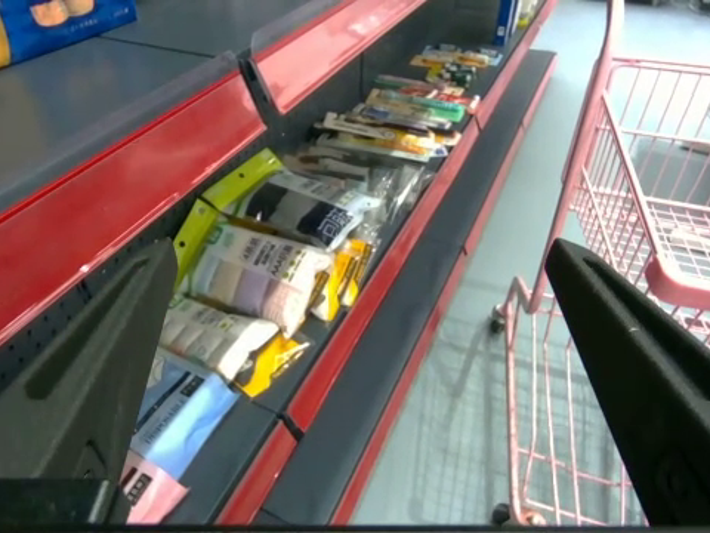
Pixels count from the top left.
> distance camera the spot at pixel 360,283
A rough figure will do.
about 72 cm
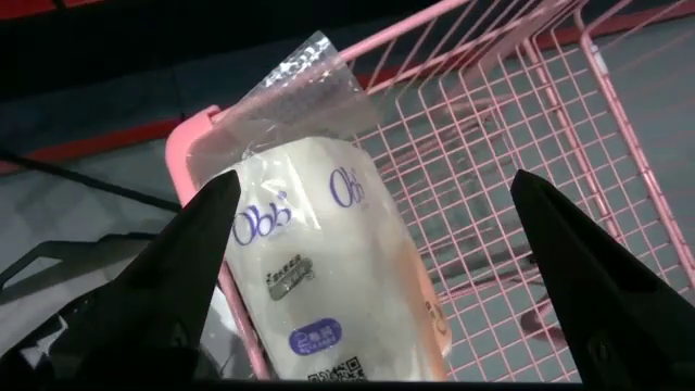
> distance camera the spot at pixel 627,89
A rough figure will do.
about 96 cm
